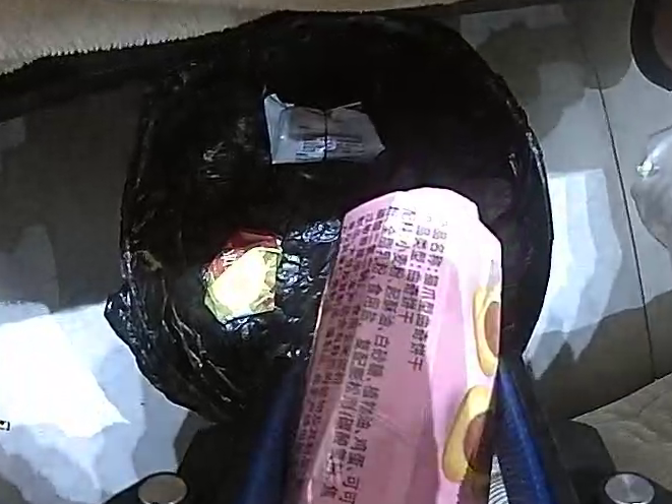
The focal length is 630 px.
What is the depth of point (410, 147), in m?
0.44
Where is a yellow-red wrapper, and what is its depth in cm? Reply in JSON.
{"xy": [243, 275], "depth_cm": 41.9}
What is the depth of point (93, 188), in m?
0.42
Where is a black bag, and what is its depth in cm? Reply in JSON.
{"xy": [192, 255], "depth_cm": 40.8}
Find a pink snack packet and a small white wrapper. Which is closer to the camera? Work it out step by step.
Pink snack packet: at (406, 367), depth ≈ 10.0 cm
Small white wrapper: at (319, 133), depth ≈ 43.4 cm
Depths: 10.0 < 43.4
Closer: pink snack packet
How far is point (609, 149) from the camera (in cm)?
55.1
